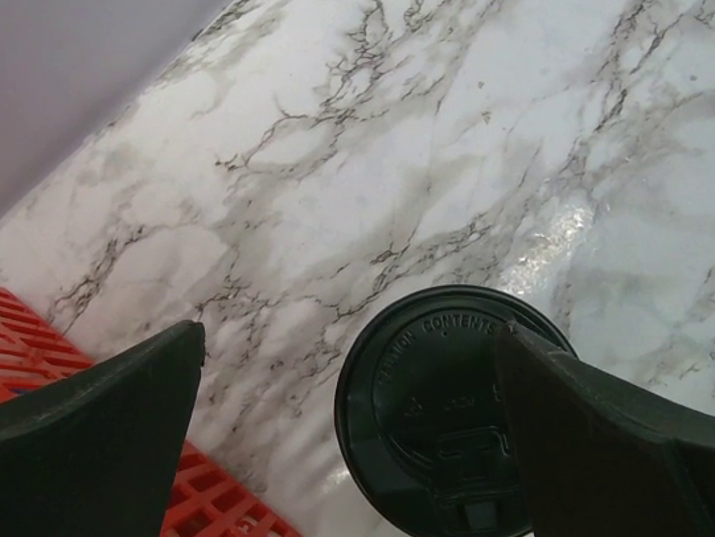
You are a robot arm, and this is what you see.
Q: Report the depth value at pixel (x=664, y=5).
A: Pixel (x=664, y=5) sits about 302 mm away.
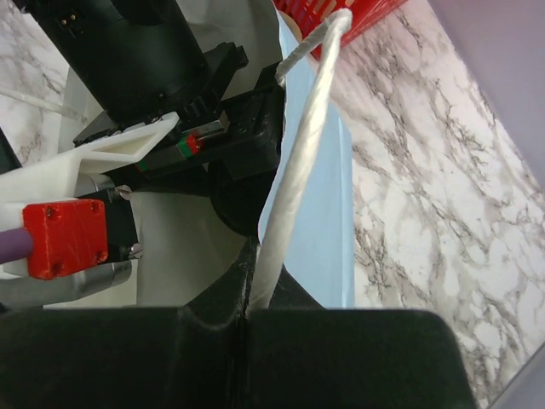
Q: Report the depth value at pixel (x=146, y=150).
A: Pixel (x=146, y=150) sits about 124 mm away.
